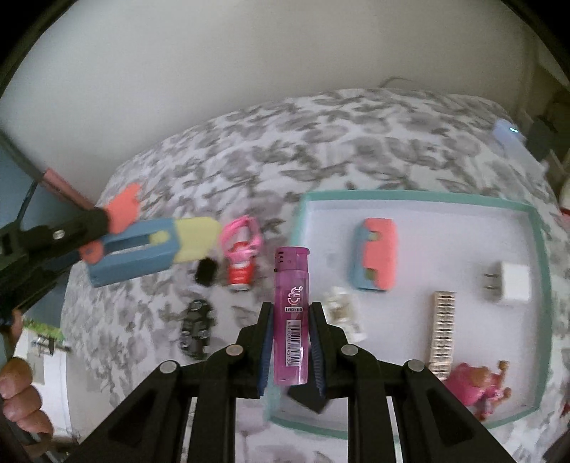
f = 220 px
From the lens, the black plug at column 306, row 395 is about 15.5 cm away.
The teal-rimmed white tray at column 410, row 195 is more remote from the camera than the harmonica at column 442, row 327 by 4.9 cm.
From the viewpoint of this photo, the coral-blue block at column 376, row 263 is 18.7 cm away.
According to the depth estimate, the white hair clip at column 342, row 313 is 15.9 cm from the camera.
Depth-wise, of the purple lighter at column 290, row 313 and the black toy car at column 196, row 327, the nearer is the purple lighter.
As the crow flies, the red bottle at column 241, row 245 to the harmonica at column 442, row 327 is 22.7 cm.
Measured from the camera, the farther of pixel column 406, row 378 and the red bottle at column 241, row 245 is the red bottle at column 241, row 245.
